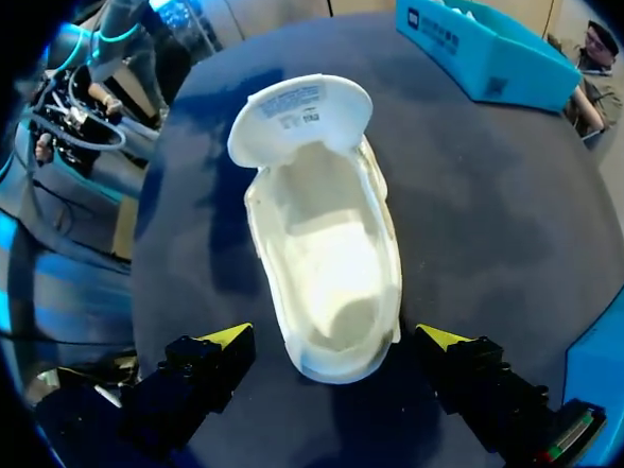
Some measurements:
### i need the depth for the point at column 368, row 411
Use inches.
7 in, roughly.

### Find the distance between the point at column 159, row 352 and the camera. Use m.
About 0.24 m.

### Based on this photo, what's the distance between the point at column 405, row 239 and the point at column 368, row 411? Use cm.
Close to 19 cm.

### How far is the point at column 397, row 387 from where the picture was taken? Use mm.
It's about 169 mm away.

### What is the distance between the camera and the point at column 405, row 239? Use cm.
Around 21 cm.

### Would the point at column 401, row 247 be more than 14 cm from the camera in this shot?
yes

